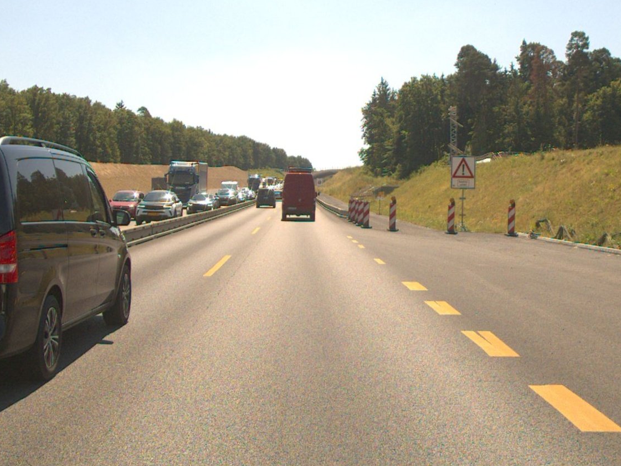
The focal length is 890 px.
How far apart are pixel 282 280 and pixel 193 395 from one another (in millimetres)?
9299

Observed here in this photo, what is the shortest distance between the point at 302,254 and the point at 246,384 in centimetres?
1634

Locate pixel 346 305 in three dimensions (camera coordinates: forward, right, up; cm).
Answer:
(1263, 51, -97)

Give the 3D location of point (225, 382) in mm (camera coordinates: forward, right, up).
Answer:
(7446, -698, -1169)

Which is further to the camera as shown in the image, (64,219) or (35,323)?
(64,219)

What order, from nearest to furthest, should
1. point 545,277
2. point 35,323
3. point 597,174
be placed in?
point 35,323 → point 545,277 → point 597,174

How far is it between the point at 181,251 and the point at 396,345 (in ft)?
49.7

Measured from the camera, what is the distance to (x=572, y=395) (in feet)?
23.2

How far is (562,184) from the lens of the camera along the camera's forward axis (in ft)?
143

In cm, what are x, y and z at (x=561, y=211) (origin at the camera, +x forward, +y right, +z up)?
(3863, 1089, 88)

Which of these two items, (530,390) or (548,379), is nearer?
(530,390)

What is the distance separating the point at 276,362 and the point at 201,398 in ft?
5.47

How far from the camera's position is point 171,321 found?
10916 millimetres

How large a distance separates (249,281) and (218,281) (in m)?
0.63

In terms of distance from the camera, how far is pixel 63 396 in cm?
686

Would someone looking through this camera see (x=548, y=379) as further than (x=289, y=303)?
No

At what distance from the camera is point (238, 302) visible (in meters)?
12.8

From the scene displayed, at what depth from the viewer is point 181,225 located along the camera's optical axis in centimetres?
3652

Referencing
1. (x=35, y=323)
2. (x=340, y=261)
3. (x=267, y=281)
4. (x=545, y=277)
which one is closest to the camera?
(x=35, y=323)

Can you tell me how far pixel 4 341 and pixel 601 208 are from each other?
1255 inches

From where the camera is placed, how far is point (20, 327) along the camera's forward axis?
641 cm

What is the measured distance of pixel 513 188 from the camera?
51895 millimetres

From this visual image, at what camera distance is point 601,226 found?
31.7m
